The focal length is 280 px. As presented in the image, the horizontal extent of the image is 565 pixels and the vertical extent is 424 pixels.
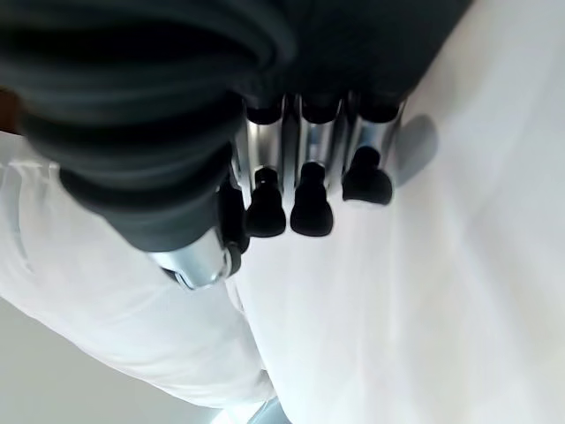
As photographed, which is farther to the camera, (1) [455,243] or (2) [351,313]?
(2) [351,313]

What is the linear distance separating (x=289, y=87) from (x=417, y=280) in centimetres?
9.0

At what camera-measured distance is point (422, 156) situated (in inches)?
4.09

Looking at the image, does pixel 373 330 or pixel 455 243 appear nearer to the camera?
pixel 455 243

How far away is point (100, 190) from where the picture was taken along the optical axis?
0.213 ft

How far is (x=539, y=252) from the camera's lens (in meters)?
0.084

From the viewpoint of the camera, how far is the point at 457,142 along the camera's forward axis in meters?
0.094

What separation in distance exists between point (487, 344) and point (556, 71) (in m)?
0.091

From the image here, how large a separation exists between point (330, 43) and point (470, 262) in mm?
89

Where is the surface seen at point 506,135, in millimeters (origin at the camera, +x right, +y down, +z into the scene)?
(70, -27, 83)

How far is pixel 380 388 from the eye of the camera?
0.155 meters

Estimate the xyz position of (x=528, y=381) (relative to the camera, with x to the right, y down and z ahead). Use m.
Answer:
(0.088, 0.053, 0.093)

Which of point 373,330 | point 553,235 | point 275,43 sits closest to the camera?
point 275,43

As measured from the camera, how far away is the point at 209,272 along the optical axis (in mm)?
106

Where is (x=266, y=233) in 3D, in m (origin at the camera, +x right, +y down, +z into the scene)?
(-0.001, 0.003, 0.095)

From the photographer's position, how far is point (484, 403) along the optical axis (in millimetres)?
111

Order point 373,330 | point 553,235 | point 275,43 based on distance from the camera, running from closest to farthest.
point 275,43
point 553,235
point 373,330

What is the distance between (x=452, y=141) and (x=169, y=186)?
93mm

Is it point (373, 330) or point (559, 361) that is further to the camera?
point (373, 330)

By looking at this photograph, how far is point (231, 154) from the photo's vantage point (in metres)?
0.079

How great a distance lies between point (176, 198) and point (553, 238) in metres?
0.106

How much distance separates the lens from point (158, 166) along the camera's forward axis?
58 mm

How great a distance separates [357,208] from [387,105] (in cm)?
5.6
